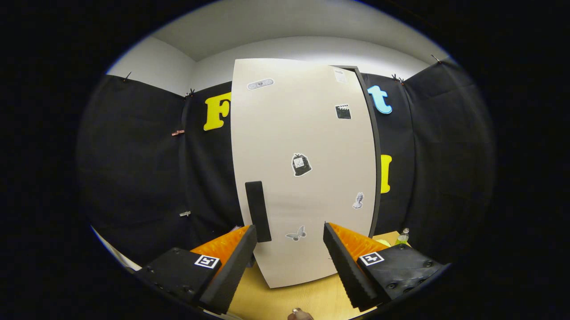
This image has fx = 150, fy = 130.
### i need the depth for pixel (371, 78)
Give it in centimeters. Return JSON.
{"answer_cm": 83.4}

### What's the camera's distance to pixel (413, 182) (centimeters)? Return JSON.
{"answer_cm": 87.1}

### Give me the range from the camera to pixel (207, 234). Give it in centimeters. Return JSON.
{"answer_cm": 78.0}

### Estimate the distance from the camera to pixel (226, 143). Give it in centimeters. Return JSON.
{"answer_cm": 80.1}

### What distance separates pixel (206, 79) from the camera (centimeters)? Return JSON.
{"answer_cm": 84.4}

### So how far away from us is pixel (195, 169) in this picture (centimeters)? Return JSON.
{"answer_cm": 80.1}

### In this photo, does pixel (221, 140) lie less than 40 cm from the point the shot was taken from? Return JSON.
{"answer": false}

